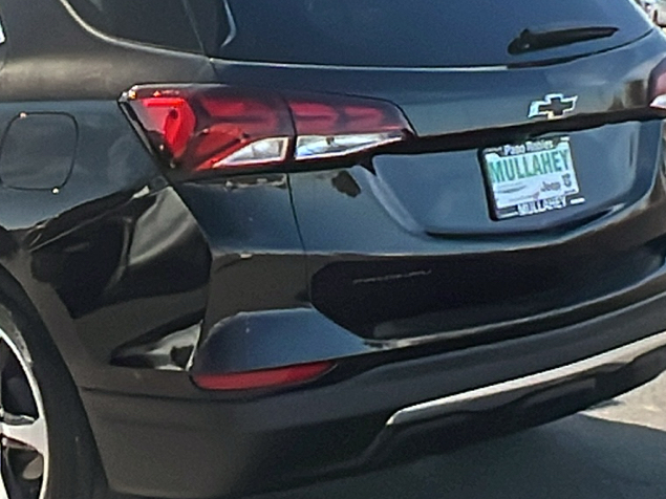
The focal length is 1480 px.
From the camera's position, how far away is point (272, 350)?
320cm

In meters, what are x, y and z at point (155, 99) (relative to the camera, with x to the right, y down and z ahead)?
(-0.39, -0.34, 3.27)

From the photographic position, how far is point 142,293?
10.8 feet

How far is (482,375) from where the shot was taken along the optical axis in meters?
3.47

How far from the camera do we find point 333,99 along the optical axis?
327cm

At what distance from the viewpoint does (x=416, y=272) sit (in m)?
3.35

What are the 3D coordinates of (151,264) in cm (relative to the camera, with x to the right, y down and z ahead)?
(-40, 3, 326)

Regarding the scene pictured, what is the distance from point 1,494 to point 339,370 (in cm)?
111

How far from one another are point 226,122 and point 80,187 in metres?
0.43

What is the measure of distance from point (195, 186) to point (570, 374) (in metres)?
1.08

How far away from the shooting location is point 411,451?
3.44 metres

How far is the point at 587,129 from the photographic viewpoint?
377cm

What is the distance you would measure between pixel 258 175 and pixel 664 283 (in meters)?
1.33

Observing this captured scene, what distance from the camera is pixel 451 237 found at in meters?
3.40

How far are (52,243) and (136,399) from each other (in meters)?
0.43

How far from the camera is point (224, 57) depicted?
3.28 meters

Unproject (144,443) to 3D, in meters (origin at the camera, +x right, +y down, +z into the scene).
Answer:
(-0.43, 0.45, 3.36)

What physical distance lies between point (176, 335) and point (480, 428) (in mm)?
788
